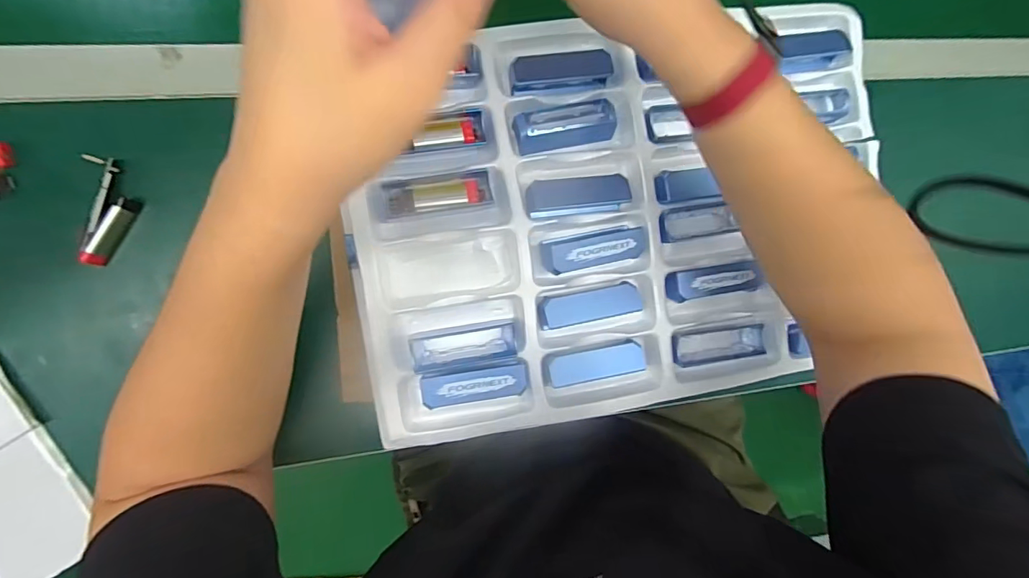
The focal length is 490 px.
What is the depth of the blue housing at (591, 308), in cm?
38.0
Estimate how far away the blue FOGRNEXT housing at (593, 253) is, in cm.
37.6
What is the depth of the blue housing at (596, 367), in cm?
38.8
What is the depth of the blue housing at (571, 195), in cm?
37.9
